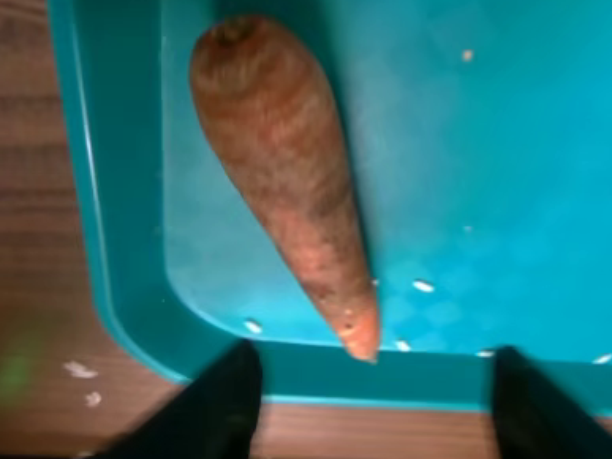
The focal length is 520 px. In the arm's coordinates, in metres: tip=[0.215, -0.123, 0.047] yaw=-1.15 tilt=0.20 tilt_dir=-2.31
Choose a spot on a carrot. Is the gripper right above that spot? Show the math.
Carrot: at (258, 79)
Where the gripper would land: (362, 222)
Gap right in the picture ~ -0.018 m
Gap up in the picture ~ 0.044 m
Picture right, in the arm's axes = (cos(yaw), sin(yaw)) = (cos(-1.15), sin(-1.15)) = (0.408, -0.913)
Picture up, in the arm's axes = (-sin(yaw), cos(yaw)) = (0.913, 0.408)
Move = gap right * picture right + gap up * picture up = -0.018 * (0.408, -0.913) + 0.044 * (0.913, 0.408) = (0.033, 0.034) m
Target = tip + move = (0.215, -0.123) + (0.033, 0.034) = (0.248, -0.089) m
Length of the move = sqrt(0.033**2 + 0.034**2) = 0.047 m
Lined up (within 0.02 m)? 0.047 >= 0.02, so no
